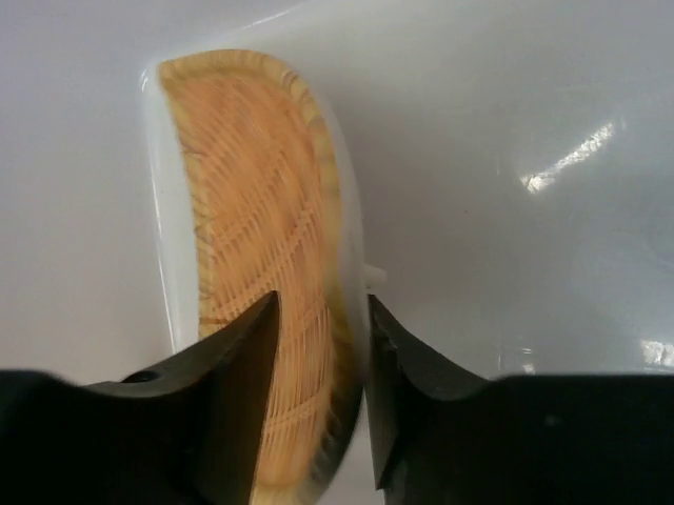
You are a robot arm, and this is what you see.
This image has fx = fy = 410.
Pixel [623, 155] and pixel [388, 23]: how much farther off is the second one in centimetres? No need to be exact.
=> Around 4 cm.
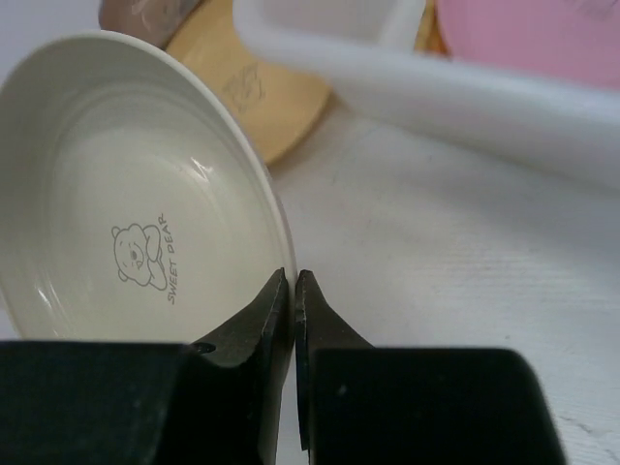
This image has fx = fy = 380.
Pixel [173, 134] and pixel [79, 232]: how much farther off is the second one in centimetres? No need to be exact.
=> Around 3 cm.
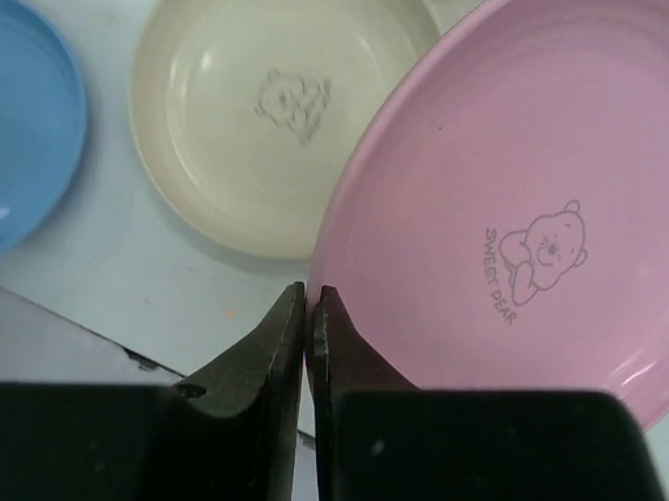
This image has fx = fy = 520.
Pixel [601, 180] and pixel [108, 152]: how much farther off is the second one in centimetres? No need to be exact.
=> Around 17 cm.
